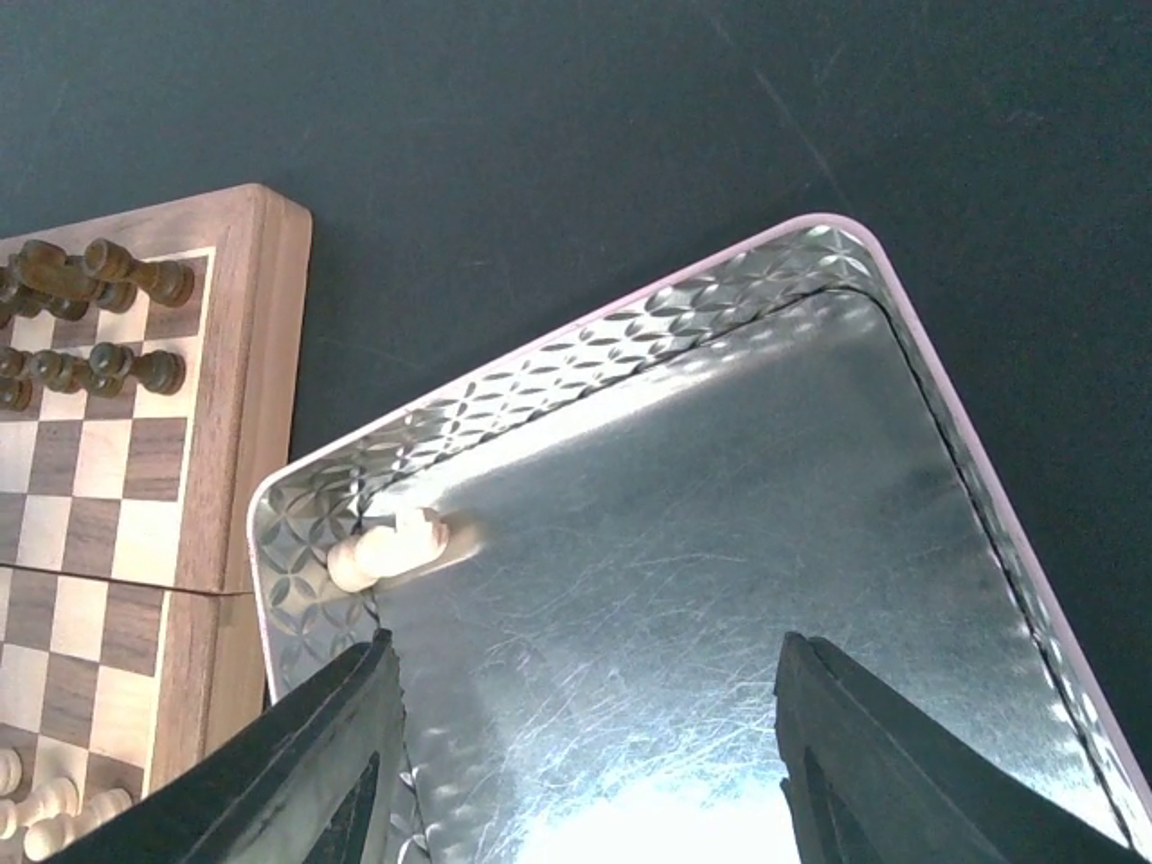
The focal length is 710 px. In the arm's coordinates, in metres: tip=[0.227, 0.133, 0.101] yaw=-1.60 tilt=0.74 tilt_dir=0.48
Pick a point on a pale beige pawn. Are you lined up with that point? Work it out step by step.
Pale beige pawn: pixel (49, 836)
Spot straight below the gripper: (734, 623)
Gap right in the image ≈ -0.202 m
Gap up in the image ≈ -0.068 m
Image right, in the arm's axes = (cos(yaw), sin(yaw)) = (cos(-1.60), sin(-1.60)) = (-0.029, -1.000)
Image up, in the arm's axes = (-sin(yaw), cos(yaw)) = (1.000, -0.029)
Move = gap right × image right + gap up × image up = -0.202 × (-0.029, -1.000) + (-0.068) × (1.000, -0.029) = (-0.062, 0.204) m
Goal = tip + move = (0.227, 0.133) + (-0.062, 0.204) = (0.165, 0.337) m
Length of the move = √((-0.062)² + 0.204²) = 0.213 m
Lined up (within 0.02 m)? 0.213 ≥ 0.02, so no
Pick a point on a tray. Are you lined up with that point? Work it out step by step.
Tray: pixel (733, 459)
Spot straight below the gripper: (734, 623)
Gap right in the image ≈ 0.001 m
Gap up in the image ≈ 0.041 m
Image right, in the arm's axes = (cos(yaw), sin(yaw)) = (cos(-1.60), sin(-1.60)) = (-0.029, -1.000)
Image up, in the arm's axes = (-sin(yaw), cos(yaw)) = (1.000, -0.029)
Move = gap right × image right + gap up × image up = 0.001 × (-0.029, -1.000) + 0.041 × (1.000, -0.029) = (0.041, -0.002) m
Goal = tip + move = (0.227, 0.133) + (0.041, -0.002) = (0.268, 0.131) m
Length of the move = √(0.041² + (-0.002)²) = 0.041 m
Lined up (within 0.02 m)? 0.041 ≥ 0.02, so no
